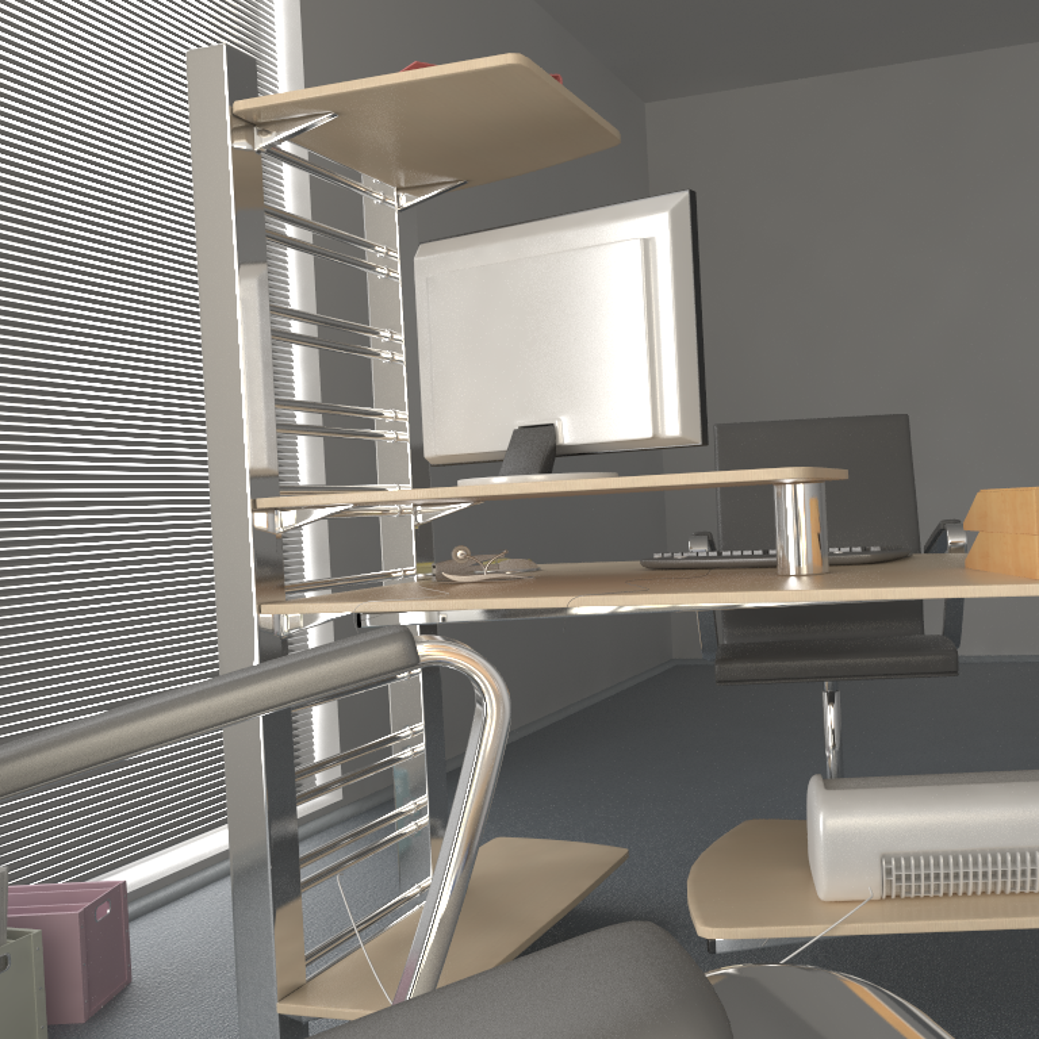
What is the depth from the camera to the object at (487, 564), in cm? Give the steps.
Edge pixels: (434, 566), (538, 566)
Real span across the view ≈ 18.1 cm
Span in the image = 538 − 434 = 104 px
Focal length ≈ 1200 px
Distance from the camera = focal length × real span / span in the image = 1200 × 18.1 / 104 = 208.8 cm
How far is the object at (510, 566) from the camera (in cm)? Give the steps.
Edge pixels: (474, 566), (538, 566)
Real span across the view ≈ 12.8 cm
Span in the image = 538 − 474 = 64 px
Distance from the camera = focal length × real span / span in the image = 1200 × 12.8 / 64 = 240.0 cm
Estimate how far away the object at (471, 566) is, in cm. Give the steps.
Edge pixels: (433, 568), (506, 558)
Real span across the view ≈ 13.6 cm
Span in the image = √((506 − 433)² + (568 − 558)²) = 74 px
Distance from the camera = focal length × real span / span in the image = 1200 × 13.6 / 74 = 220.5 cm
